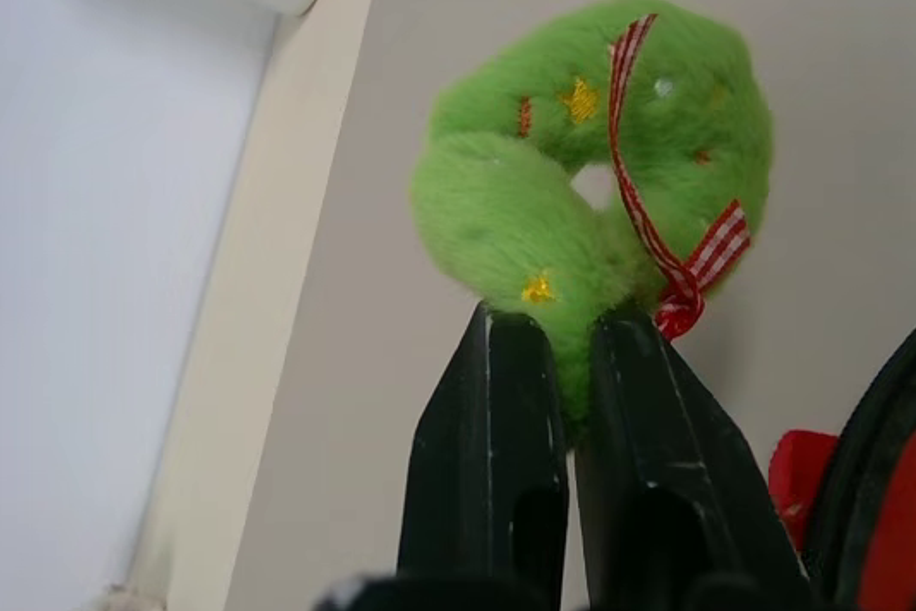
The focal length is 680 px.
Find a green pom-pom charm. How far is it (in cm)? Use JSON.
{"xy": [530, 196], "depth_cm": 8.6}
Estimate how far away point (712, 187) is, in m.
0.10
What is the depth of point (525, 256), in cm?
8.2
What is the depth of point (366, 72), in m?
0.45
